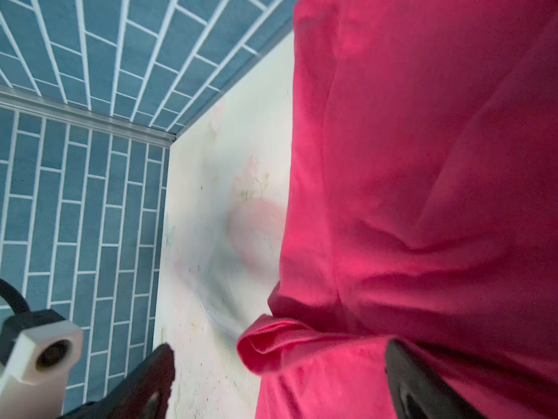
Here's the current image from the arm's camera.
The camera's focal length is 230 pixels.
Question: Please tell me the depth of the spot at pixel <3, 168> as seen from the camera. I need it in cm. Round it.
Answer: roughly 48cm

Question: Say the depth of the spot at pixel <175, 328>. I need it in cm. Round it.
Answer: roughly 44cm

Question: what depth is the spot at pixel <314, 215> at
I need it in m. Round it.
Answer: roughly 0.16m

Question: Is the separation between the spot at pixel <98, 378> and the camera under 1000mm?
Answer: yes

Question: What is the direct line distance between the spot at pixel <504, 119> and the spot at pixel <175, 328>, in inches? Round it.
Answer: roughly 20in

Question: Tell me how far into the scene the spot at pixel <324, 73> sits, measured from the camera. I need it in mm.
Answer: roughly 162mm

